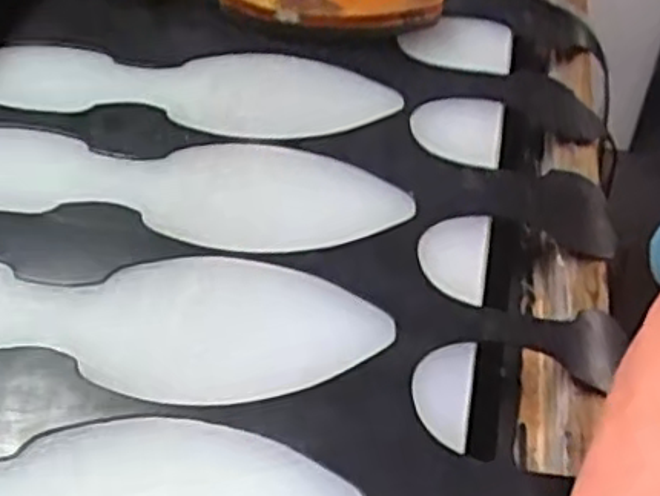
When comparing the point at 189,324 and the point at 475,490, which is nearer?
the point at 475,490

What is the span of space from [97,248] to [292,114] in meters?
0.168

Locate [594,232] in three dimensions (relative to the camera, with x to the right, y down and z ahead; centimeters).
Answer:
(18.4, -1.1, 60.4)

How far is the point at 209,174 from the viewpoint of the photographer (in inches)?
20.46

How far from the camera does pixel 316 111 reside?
569 mm

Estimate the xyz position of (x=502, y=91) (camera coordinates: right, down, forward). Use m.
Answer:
(0.123, -0.112, 0.619)

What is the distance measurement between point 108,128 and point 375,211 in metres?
0.182

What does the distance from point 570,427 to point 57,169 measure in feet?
1.072

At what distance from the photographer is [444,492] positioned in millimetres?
386

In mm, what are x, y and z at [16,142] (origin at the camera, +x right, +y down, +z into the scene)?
(-197, -67, 530)

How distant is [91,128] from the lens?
0.541 m

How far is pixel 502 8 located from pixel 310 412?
1.374ft

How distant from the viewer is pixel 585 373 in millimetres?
475

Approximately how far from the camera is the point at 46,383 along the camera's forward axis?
15.91 inches

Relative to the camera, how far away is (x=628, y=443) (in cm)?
35.9

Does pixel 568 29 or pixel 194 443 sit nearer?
pixel 194 443

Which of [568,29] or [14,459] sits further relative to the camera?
[568,29]

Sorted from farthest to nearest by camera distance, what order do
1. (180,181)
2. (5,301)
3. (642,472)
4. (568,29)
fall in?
(568,29), (180,181), (5,301), (642,472)

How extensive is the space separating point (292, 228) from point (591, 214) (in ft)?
0.749

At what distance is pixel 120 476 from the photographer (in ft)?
1.228

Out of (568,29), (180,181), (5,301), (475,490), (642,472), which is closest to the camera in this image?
(642,472)

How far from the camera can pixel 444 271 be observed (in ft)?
1.603

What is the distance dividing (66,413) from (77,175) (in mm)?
166
